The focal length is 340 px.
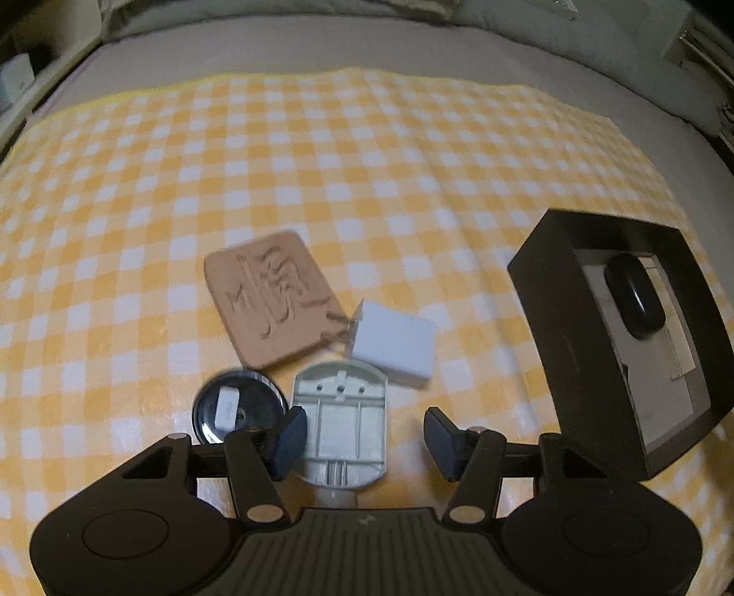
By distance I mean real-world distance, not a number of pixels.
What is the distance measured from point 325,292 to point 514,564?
17.2cm

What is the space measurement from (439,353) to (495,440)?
0.118 m

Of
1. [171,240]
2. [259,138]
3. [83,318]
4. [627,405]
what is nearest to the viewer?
[627,405]

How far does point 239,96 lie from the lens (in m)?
0.281

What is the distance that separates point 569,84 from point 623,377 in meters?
0.713

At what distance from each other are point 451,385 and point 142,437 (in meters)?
0.182

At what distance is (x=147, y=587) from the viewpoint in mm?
34

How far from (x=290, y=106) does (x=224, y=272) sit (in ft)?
0.748

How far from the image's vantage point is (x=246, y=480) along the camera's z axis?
74mm

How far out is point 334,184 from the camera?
0.839 ft

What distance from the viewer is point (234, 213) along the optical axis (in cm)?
22.5

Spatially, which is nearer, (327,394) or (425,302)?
(327,394)

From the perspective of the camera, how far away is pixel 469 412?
19.7cm

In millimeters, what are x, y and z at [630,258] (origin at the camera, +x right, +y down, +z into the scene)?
(242, -70, 241)

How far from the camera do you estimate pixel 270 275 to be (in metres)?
0.190

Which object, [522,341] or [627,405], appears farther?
[522,341]

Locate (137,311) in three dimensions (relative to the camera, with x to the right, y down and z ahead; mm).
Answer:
(-142, -14, 179)

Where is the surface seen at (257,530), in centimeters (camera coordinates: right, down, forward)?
(-2.1, 3.8, 5.7)

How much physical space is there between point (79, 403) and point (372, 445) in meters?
0.173

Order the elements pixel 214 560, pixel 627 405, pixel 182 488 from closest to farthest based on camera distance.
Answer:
pixel 214 560
pixel 182 488
pixel 627 405

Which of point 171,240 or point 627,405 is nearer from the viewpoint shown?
point 627,405

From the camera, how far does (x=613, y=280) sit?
24.5 cm

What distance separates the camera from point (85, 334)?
16.3 centimetres
